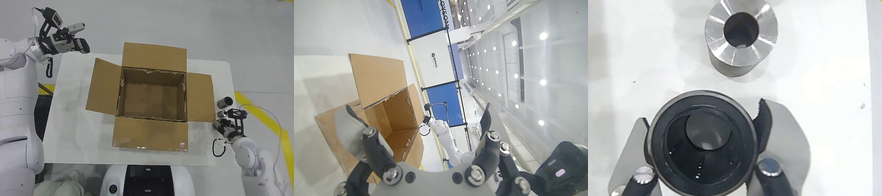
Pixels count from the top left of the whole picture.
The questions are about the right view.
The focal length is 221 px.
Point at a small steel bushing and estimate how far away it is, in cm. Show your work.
Pixel: (741, 39)
Opposite edges: (713, 7), (764, 59)
Size in the image = √((764 - 713)² + (59 - 7)²) = 73 px
Physical size ≈ 3.8 cm
Depth = focal length · physical size / size in the image = 221 · 3.8 / 73 = 11.5 cm
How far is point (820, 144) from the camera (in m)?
0.163
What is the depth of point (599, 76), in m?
0.170
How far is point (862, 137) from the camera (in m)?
0.160
